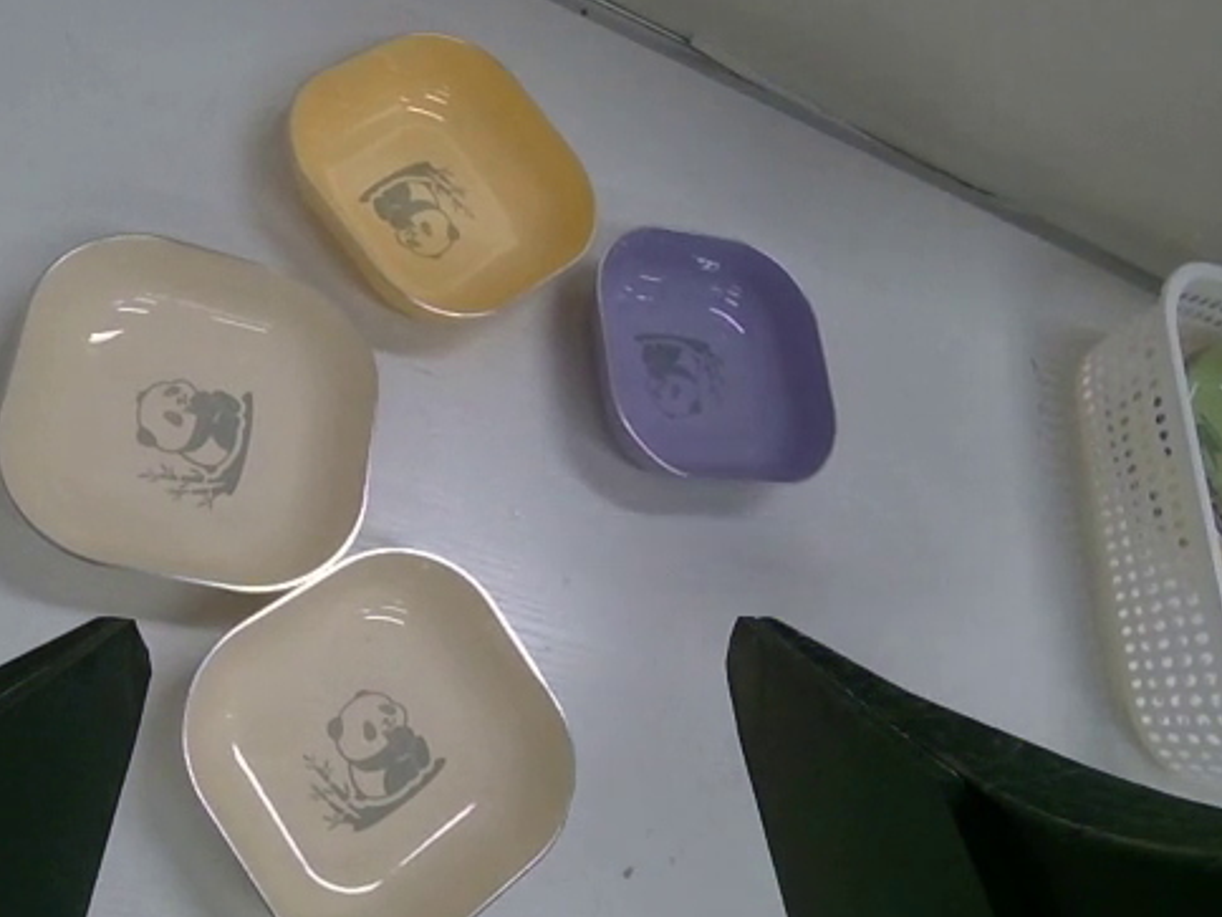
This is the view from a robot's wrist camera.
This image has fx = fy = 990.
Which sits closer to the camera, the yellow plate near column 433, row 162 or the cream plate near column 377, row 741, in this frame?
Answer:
cream plate
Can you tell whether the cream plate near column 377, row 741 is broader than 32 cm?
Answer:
No.
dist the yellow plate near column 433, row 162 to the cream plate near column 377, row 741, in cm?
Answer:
29.6
